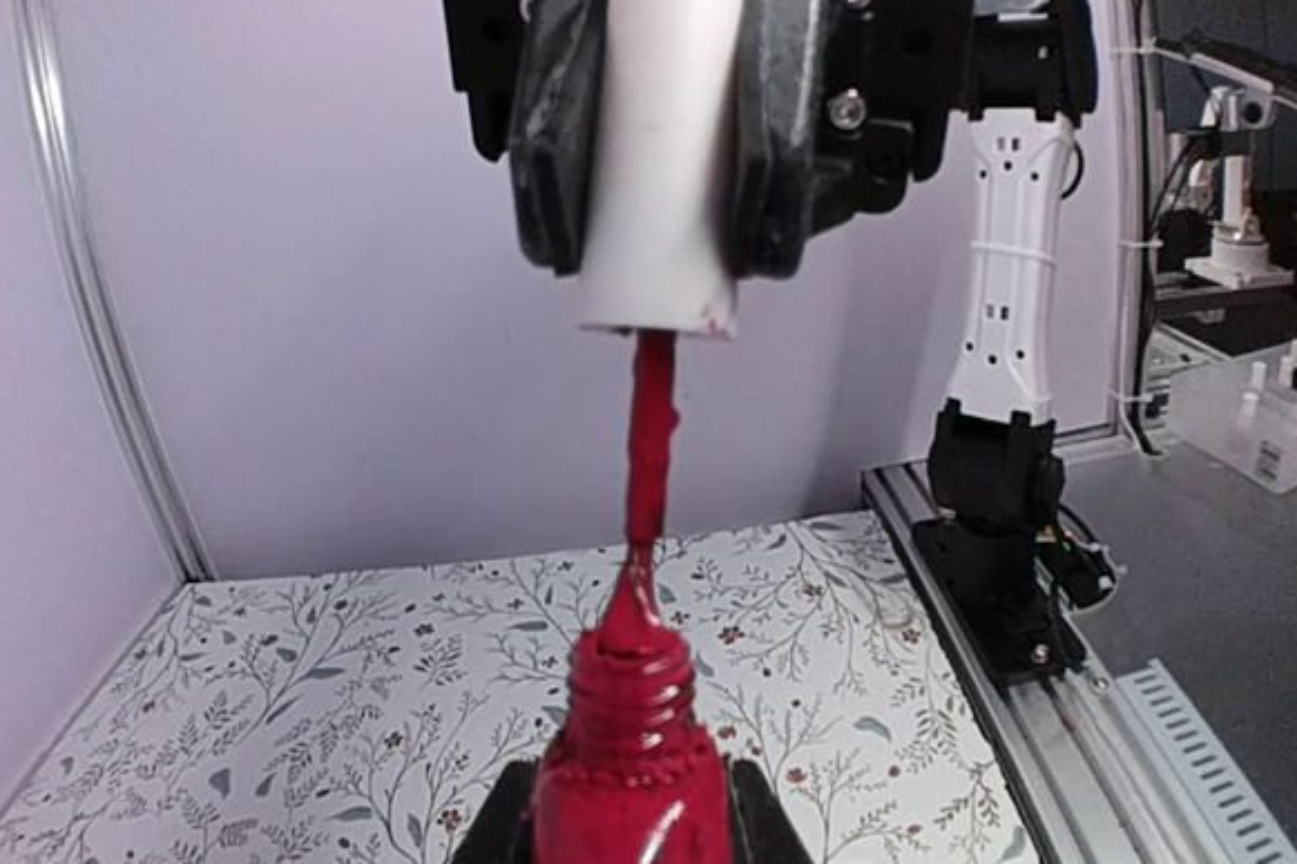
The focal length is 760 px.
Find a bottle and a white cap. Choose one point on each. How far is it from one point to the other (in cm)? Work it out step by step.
Bottle: at (630, 820), depth: about 6.2 cm
White cap: at (664, 128), depth: about 6.8 cm
Offset across the image: about 6.3 cm
Depth offset = 6.8 - 6.2 = 0.6 cm
Straight-line distance = sqrt(offset across the image^2 + depth offset^2) = sqrt(6.3^2 + 0.6^2) = 6.3 cm
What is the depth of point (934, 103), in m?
0.129
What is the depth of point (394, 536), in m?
0.751
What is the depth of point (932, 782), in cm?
36.9
